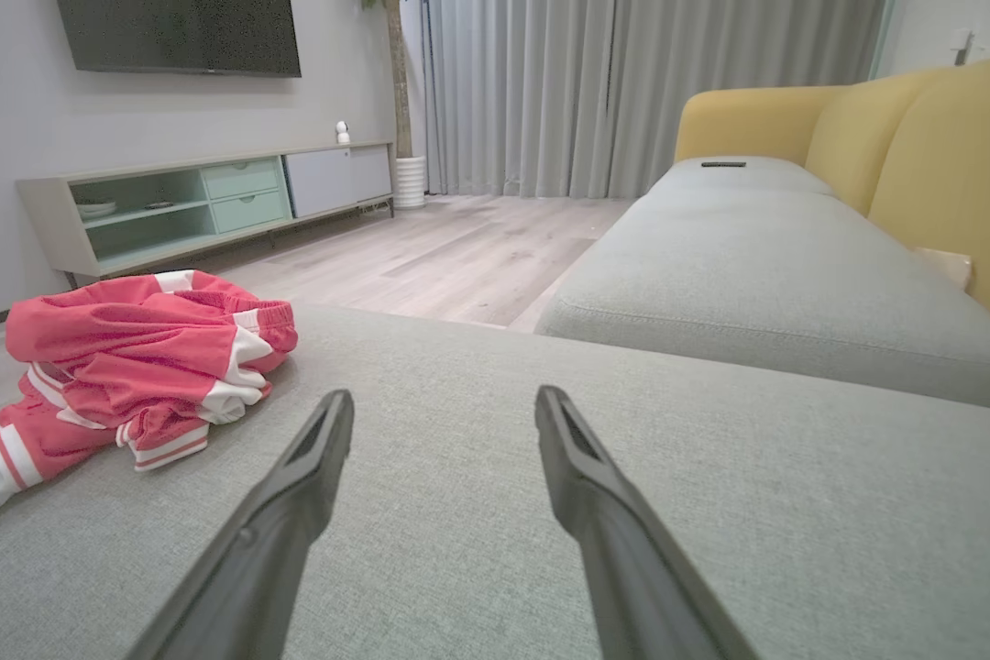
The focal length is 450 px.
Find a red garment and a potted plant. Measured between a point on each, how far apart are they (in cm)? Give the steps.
Red garment: at (149, 349), depth ≈ 30.3 cm
Potted plant: at (411, 163), depth ≈ 338.2 cm
Gap across the image ≈ 151.3 cm
Depth gap = 338.2 − 30.3 = 307.9 cm
Total distance = √(gap across the image² + depth gap²) = √(151.3² + 307.9²) = 343.1 cm
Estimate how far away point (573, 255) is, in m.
2.11
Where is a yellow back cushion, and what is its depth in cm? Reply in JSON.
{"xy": [863, 115], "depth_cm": 138.5}
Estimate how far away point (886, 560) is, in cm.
19.4
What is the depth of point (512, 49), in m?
3.43
